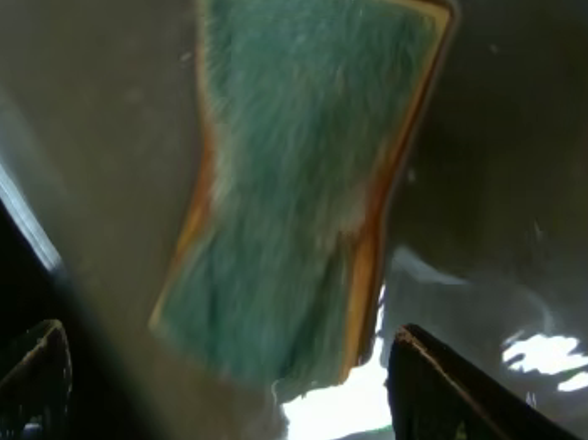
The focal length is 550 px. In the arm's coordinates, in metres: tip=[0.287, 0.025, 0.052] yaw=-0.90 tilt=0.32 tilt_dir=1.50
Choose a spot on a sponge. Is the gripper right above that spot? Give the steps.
Sponge: pixel (307, 223)
Going straight down, the gripper lands at: (261, 272)
Offset right in the picture ≈ 0.010 m
Offset up in the picture ≈ 0.013 m
Picture right, in the arm's axes = (cos(yaw), sin(yaw)) = (cos(-0.90), sin(-0.90)) = (0.622, -0.783)
Picture up, in the arm's axes = (-sin(yaw), cos(yaw)) = (0.783, 0.622)
Move = offset right × picture right + offset up × picture up = 0.010 × (0.622, -0.783) + 0.013 × (0.783, 0.622) = (0.016, 0.000) m
Target = tip + move = (0.287, 0.025) + (0.016, 0.000) = (0.303, 0.025) m
Length of the move = √(0.016² + 0.000²) = 0.016 m
Lined up (within 0.02 m)? 0.016 < 0.02, so yes
